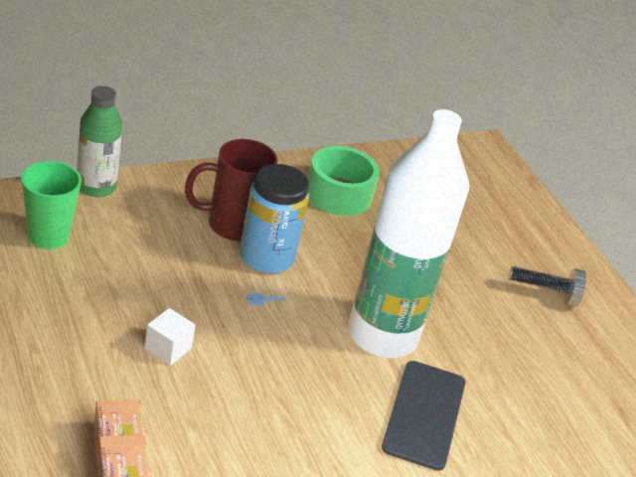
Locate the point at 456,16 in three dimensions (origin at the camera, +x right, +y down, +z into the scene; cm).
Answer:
(42.8, -68.5, 369.9)

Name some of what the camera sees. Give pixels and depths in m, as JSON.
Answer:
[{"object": "phone", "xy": [424, 415], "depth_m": 1.333}, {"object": "bolt", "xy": [554, 282], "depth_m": 1.522}]

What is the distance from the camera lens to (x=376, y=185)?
1666mm

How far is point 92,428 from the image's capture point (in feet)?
4.084

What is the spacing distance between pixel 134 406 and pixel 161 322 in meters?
0.130

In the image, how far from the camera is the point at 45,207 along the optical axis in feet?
4.568

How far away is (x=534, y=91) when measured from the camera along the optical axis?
3.429 m

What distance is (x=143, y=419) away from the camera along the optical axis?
121.7cm

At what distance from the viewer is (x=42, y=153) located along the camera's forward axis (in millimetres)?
2799

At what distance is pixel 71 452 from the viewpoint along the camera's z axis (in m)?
1.216

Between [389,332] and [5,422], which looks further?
[389,332]

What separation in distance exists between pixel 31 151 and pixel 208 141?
43.0 cm

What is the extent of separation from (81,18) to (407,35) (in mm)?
950

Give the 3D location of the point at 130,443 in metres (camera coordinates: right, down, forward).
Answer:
(-0.186, 0.204, 1.189)

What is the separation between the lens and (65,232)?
1436mm

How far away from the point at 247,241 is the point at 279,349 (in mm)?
152

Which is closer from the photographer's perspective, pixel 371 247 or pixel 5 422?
pixel 5 422

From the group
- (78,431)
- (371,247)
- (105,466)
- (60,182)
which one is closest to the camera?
(105,466)
